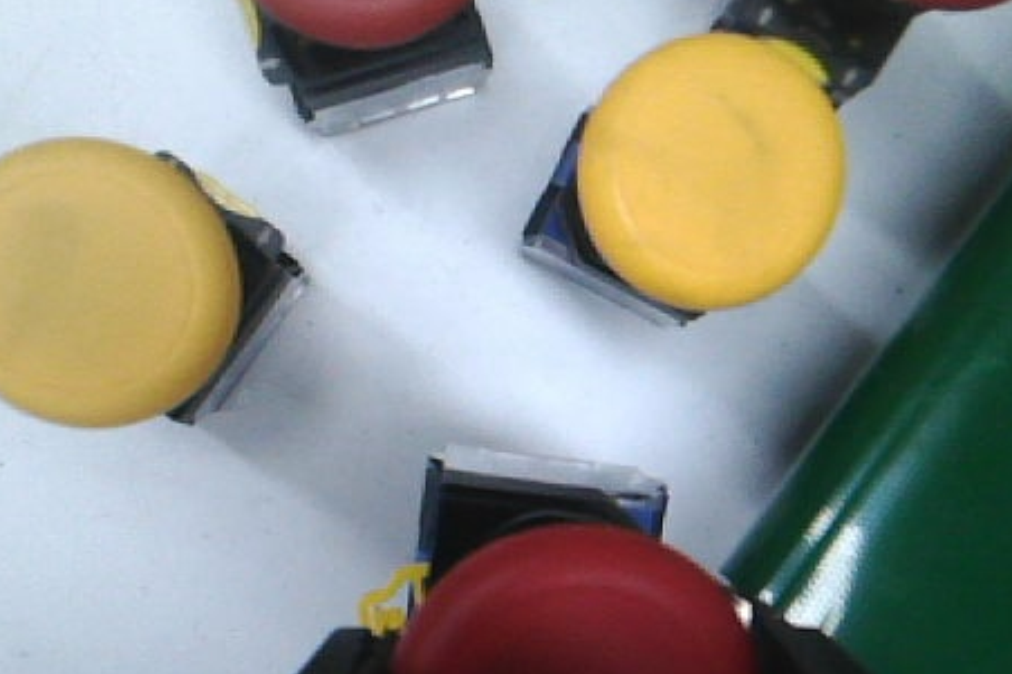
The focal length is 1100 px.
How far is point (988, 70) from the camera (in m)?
0.234
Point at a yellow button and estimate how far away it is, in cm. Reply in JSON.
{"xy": [86, 265], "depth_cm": 14.7}
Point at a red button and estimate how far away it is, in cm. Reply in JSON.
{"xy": [574, 672], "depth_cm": 11.0}
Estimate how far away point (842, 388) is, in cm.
23.9
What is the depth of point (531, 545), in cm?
11.4
